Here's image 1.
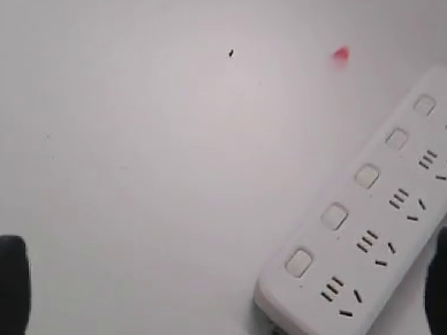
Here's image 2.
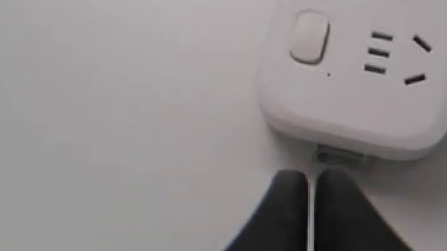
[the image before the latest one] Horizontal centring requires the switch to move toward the left.
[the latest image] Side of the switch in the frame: right.
